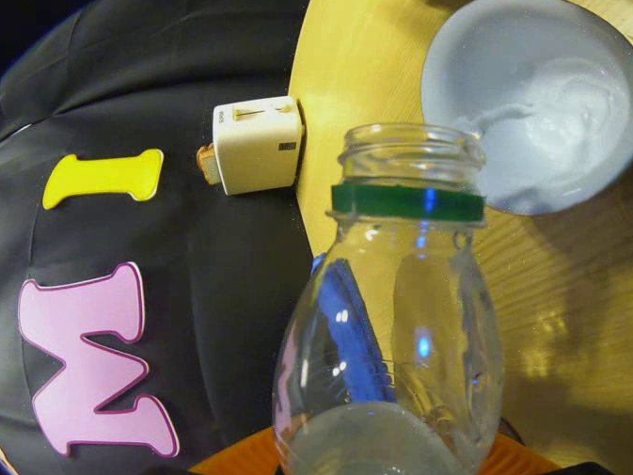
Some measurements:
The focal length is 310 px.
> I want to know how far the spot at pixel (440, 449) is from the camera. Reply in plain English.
From the lens, the spot at pixel (440, 449) is about 0.054 meters away.
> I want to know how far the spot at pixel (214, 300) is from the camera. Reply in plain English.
From the lens, the spot at pixel (214, 300) is about 0.497 meters away.
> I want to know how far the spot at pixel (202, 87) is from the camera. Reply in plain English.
From the lens, the spot at pixel (202, 87) is about 0.579 meters away.
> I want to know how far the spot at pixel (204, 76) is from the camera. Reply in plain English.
From the lens, the spot at pixel (204, 76) is about 0.578 meters away.
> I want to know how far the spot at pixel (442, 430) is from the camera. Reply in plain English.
From the lens, the spot at pixel (442, 430) is about 0.056 meters away.
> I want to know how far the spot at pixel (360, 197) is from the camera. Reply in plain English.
From the lens, the spot at pixel (360, 197) is about 0.073 meters away.
